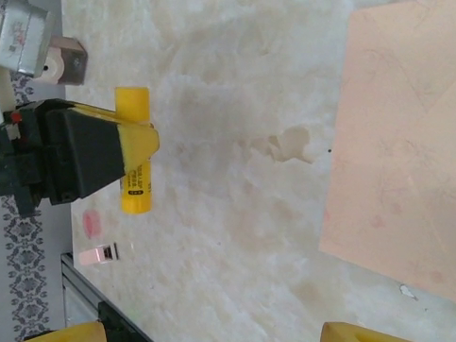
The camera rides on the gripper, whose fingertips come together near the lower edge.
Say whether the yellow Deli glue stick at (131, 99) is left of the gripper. Yes.
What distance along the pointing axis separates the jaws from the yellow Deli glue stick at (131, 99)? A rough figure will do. 8in from the fingertips.
